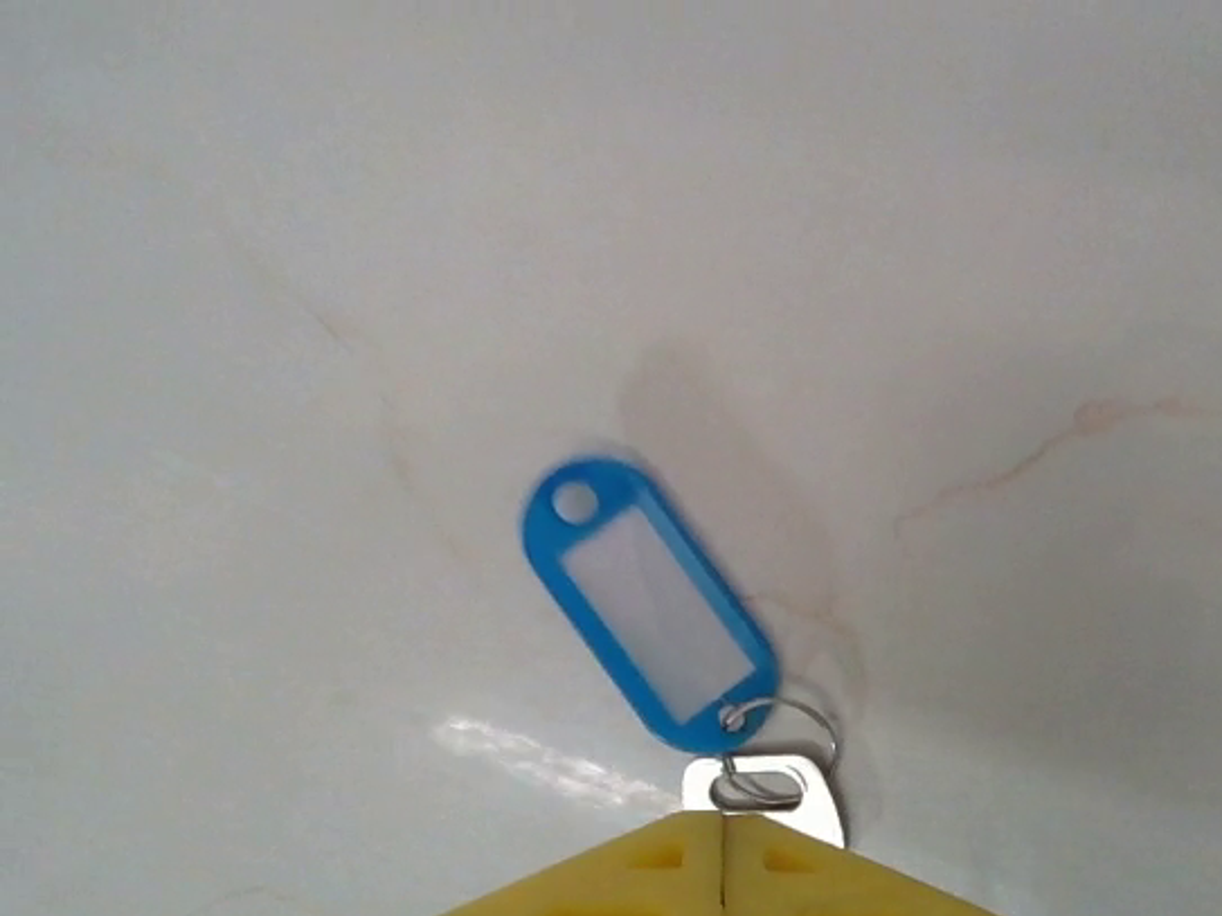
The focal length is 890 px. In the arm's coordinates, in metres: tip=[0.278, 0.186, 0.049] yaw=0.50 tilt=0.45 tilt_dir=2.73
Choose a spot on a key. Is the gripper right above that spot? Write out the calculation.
Key: pixel (768, 791)
Going straight down, the gripper lands at: (804, 732)
Error right in the picture ≈ -0.006 m
Error up in the picture ≈ -0.011 m
Picture right, in the arm's axes = (cos(yaw), sin(yaw)) = (cos(0.50), sin(0.50)) = (0.878, 0.479)
Picture up, in the arm's axes = (-sin(yaw), cos(yaw)) = (-0.479, 0.878)
Move = error right × picture right + error up × picture up = -0.006 × (0.878, 0.479) + (-0.011) × (-0.479, 0.878) = (0.000, -0.013) m
Target = tip + move = (0.278, 0.186) + (0.000, -0.013) = (0.278, 0.173) m
Distance to move = √(0.000² + (-0.013)²) = 0.013 m
Lined up (within 0.02 m)? 0.013 < 0.02, so yes
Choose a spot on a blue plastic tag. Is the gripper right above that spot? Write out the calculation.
Blue plastic tag: pixel (651, 597)
Going straight down, the gripper lands at: (804, 732)
Error right in the picture ≈ -0.025 m
Error up in the picture ≈ 0.019 m
Picture right, in the arm's axes = (cos(yaw), sin(yaw)) = (cos(0.50), sin(0.50)) = (0.878, 0.479)
Picture up, in the arm's axes = (-sin(yaw), cos(yaw)) = (-0.479, 0.878)
Move = error right × picture right + error up × picture up = -0.025 × (0.878, 0.479) + 0.019 × (-0.479, 0.878) = (-0.031, 0.005) m
Target = tip + move = (0.278, 0.186) + (-0.031, 0.005) = (0.247, 0.191) m
Distance to move = √((-0.031)² + 0.005²) = 0.031 m
Lined up (within 0.02 m)? 0.031 ≥ 0.02, so no
